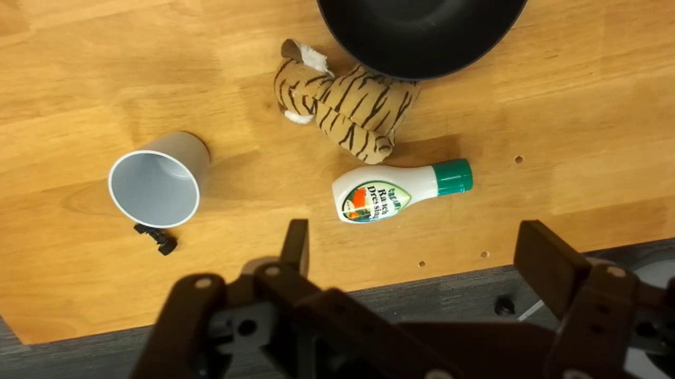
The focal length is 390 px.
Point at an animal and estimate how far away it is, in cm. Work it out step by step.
Position in the image: (363, 105)
Edge pixels: (273, 82), (399, 125)
Span in the image = √((399 − 273)² + (125 − 82)²) = 133 px
Real span ≈ 11.8 cm
Depth = focal length × real span ÷ span in the image = 390 × 11.8 ÷ 133 = 34.6 cm
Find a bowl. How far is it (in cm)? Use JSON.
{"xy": [422, 37], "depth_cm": 36.2}
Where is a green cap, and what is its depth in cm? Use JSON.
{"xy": [453, 177], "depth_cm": 40.2}
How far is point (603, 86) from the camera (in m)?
0.404
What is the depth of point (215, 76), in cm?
38.7
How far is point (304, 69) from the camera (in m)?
0.332
